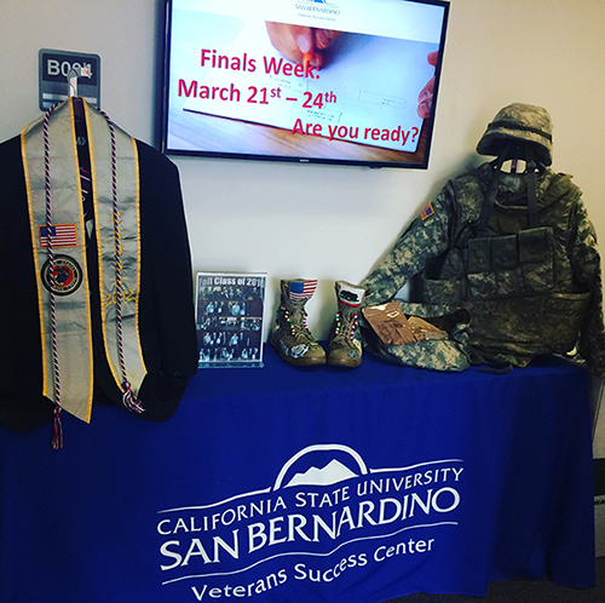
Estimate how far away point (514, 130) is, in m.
1.588
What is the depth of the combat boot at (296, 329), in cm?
158.5
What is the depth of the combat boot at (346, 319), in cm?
157.9
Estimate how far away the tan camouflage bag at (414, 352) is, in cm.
162.5
